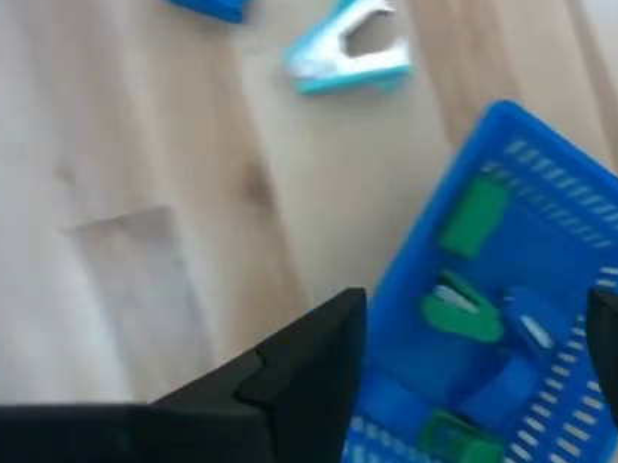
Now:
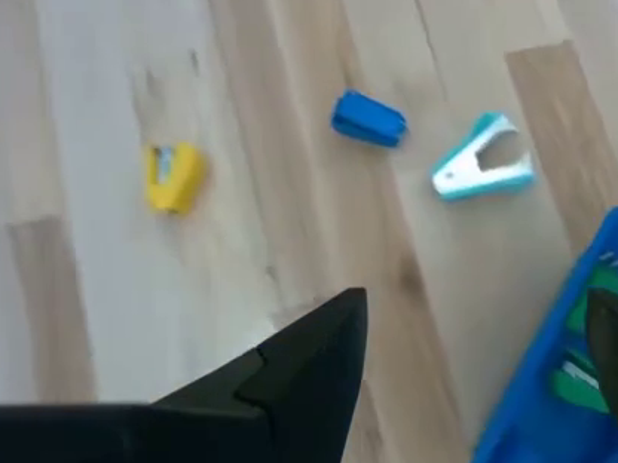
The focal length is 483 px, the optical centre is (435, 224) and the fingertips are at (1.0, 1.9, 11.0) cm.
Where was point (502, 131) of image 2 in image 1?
[375, 10]
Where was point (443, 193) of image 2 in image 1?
[300, 83]
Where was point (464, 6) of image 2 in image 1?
out of view
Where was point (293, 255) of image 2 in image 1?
[98, 156]
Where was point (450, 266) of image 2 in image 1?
[309, 172]
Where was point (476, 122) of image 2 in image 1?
out of view
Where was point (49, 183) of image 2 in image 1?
out of view
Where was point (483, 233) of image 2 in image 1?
[348, 134]
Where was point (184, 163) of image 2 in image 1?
out of view
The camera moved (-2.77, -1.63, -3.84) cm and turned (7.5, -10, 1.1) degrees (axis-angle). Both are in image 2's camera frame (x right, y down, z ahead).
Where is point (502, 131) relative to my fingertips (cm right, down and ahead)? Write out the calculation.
Same point in image 1: (375, 10)
Lens distortion: small
With the camera's turn undone = (375, 10) rotated by (-7.5, 10, -1.1) degrees = (457, 83)
Disparity in y = 83 − 131 = -48 px
Pixels from centre = 83 − 224 = -141 px
Depth = (focal length × move down − pixels from centre × move ahead) / disparity = (483 × (-1.63) − (-141) × (-3.84)) / (-48) = (-787.29 − 541.44) / (-48) = -1328.73 / (-48) = 27.7 cm
Right of the camera = (x − centre x) × depth / focal length = (502 − 435) × 27.7 / 483 = 3.8 cm
Down from the camera = (y − centre y) × depth / focal length = (131 − 224) × 27.7 / 483 = -5.3 cm
Offset = (right, down, depth) − fingertips = (3.8, -5.3, 27.7) − (1.0, 1.9, 11.0) = (2.8, -7.2, 16.7) cm
Between the fingers? no
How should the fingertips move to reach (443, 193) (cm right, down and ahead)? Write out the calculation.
Same point in image 1: (300, 83)
Lens distortion: small
With the camera's turn undone = (300, 83) rotated by (-7.5, 10, -1.1) degrees = (388, 155)
Disparity in x = 388 − 443 = -55 px
Pixels from centre = 388 − 435 = -47 px
Depth = (focal length × move right − pixels from centre × move ahead) / disparity = (483 × (-2.77) − (-47) × (-3.84)) / (-55) = (-1337.91 − 180.48) / (-55) = -1518.39 / (-55) = 27.6 cm
Right of the camera = (x − centre x) × depth / focal length = (443 − 435) × 27.6 / 483 = 0.5 cm
Down from the camera = (y − centre y) × depth / focal length = (193 − 224) × 27.6 / 483 = -1.8 cm
Offset = (right, down, depth) − fingertips = (0.5, -1.8, 27.6) − (1.0, 1.9, 11.0) = (-0.5, -3.7, 16.6) cm
Between the fingers? no
